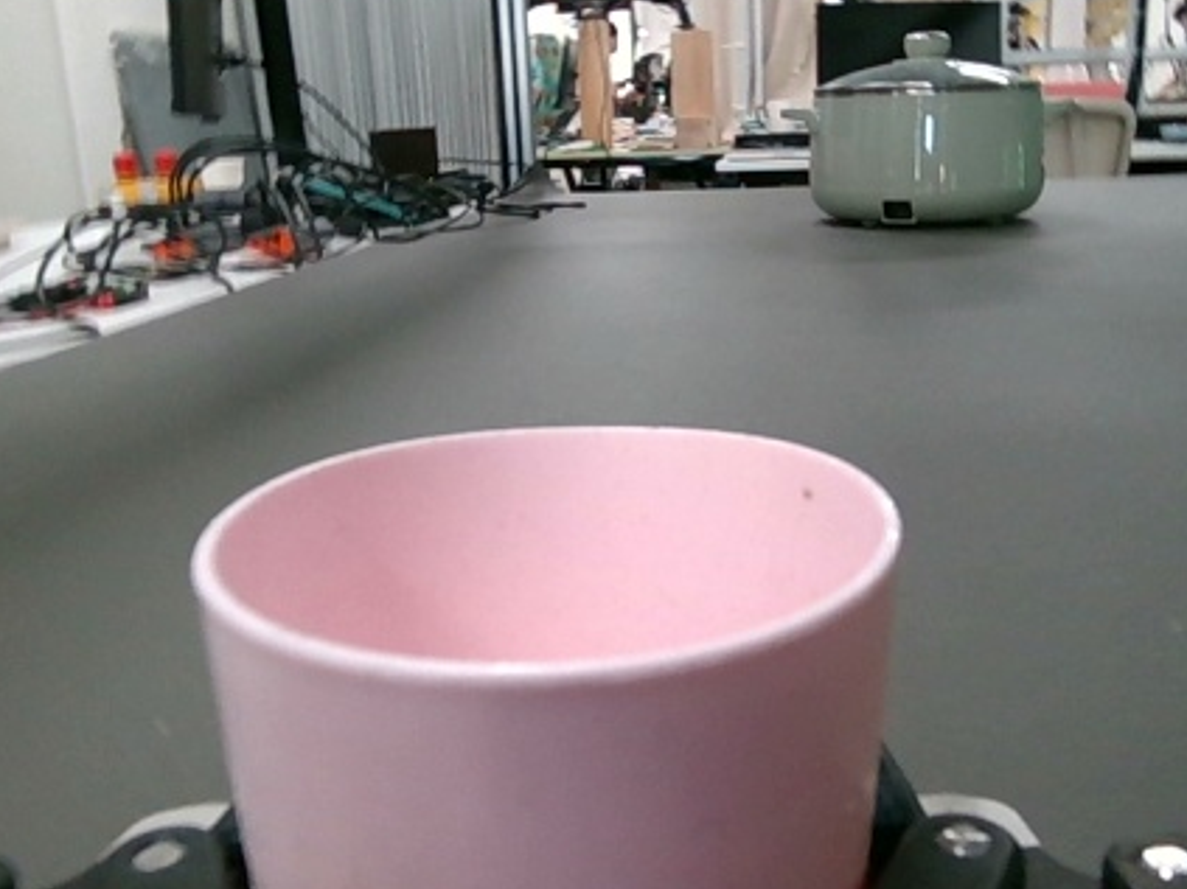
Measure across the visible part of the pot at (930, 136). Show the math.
Physical size ≈ 23.3 cm
Edges: (809, 127), (1042, 127)
Size in the image = 1042 - 809 = 233 px
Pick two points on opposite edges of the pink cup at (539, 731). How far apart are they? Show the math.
Physical size ≈ 5.7 cm
Edges: (223, 731), (879, 731)
Size in the image = 879 - 223 = 656 px
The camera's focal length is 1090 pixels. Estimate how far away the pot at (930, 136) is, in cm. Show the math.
Distance from the camera = focal length × physical size / size in the image = 1090 × 23.3 / 233 = 109.0 cm
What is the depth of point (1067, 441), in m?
0.405
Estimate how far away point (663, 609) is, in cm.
12.9
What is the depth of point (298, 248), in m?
1.121
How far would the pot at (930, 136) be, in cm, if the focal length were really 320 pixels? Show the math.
Distance from the camera = focal length × physical size / size in the image = 320 × 23.3 / 233 = 32.0 cm
